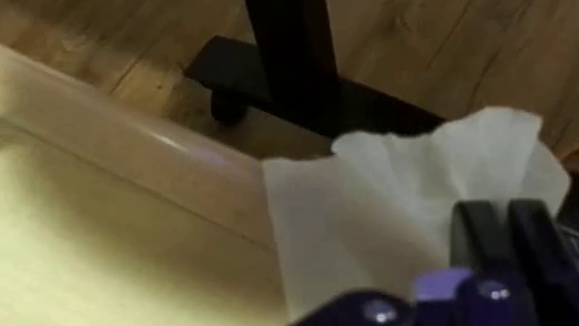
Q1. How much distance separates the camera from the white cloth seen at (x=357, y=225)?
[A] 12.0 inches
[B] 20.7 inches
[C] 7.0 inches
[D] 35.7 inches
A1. C

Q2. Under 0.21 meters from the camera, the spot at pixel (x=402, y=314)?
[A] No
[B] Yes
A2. B

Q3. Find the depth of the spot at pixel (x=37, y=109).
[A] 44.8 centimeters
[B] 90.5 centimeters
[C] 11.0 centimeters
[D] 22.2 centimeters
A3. D

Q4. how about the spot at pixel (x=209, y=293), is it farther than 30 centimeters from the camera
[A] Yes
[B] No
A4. B

